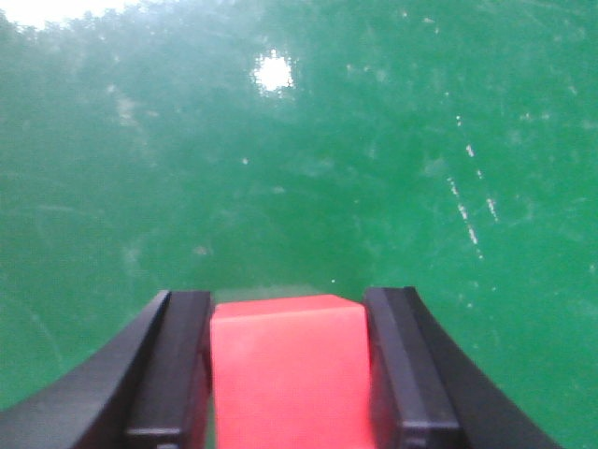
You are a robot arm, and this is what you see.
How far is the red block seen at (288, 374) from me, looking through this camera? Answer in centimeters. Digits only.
9.9

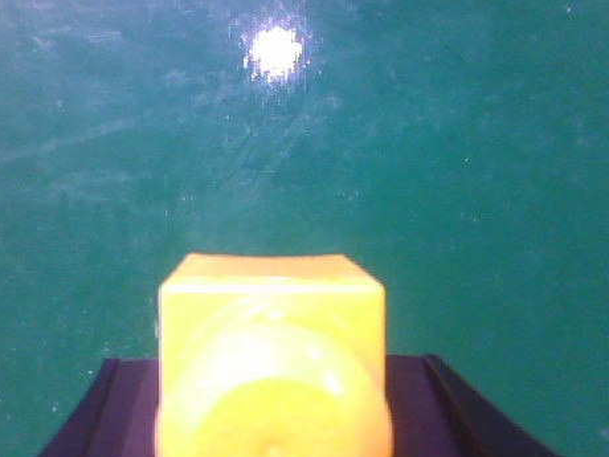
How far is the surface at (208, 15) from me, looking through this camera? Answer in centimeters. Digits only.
23.6

